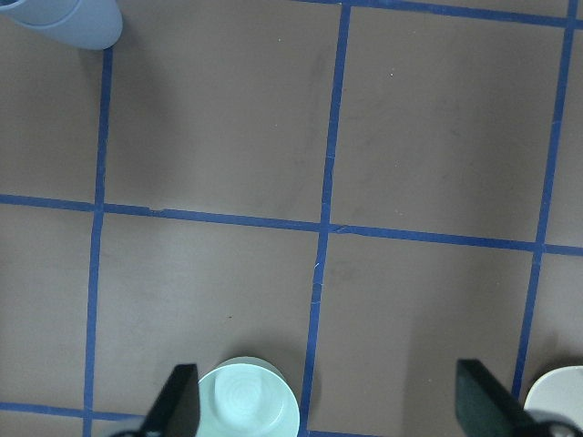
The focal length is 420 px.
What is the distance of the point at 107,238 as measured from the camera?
1.526 feet

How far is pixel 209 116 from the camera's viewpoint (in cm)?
45.2

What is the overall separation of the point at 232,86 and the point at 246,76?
17mm

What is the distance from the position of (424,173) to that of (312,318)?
7.92 inches

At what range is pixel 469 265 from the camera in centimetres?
46.8

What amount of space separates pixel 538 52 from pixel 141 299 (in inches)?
19.85

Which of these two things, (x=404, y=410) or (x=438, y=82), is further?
(x=404, y=410)

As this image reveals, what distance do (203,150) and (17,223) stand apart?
0.724 ft

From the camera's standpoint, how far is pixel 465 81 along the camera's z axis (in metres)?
0.45

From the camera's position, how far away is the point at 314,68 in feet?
1.47

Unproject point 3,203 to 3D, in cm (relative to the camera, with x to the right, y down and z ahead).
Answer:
(-31.7, -1.7, 46.1)

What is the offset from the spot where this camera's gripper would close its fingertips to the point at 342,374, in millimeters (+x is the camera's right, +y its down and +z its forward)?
(43, 120, 321)

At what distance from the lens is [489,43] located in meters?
0.44

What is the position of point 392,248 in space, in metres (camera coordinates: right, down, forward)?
(0.109, 0.033, 0.466)

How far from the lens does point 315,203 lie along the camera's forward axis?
461mm

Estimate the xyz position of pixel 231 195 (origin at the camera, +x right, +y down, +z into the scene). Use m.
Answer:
(-0.067, -0.025, 0.460)

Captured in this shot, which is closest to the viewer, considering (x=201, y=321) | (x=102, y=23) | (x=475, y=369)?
(x=475, y=369)

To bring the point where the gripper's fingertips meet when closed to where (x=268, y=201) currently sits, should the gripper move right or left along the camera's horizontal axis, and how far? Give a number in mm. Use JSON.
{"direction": "left", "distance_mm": 39}

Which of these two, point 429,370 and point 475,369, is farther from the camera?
point 429,370

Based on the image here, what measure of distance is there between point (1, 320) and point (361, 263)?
1.342ft

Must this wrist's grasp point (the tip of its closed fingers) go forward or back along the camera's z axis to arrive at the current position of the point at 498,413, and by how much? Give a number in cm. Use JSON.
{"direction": "back", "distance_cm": 4.6}

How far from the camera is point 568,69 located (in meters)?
0.45

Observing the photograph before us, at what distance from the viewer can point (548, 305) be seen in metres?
0.47

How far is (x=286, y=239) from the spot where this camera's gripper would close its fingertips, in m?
0.31

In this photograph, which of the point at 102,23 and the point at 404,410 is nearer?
the point at 102,23

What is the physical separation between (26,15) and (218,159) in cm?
20.4

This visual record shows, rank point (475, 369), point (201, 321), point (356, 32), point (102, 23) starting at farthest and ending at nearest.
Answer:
point (201, 321) > point (356, 32) > point (102, 23) > point (475, 369)
